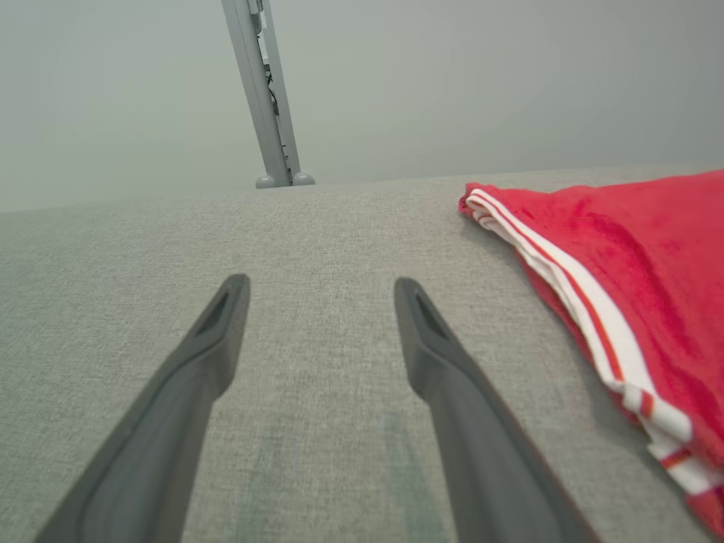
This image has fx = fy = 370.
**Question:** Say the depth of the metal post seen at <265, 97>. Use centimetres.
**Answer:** 57.8

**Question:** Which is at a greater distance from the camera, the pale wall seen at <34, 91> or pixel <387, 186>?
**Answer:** pale wall seen at <34, 91>

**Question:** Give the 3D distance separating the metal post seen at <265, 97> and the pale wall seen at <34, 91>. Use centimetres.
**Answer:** 42.5

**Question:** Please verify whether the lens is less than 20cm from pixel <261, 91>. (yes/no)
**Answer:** No

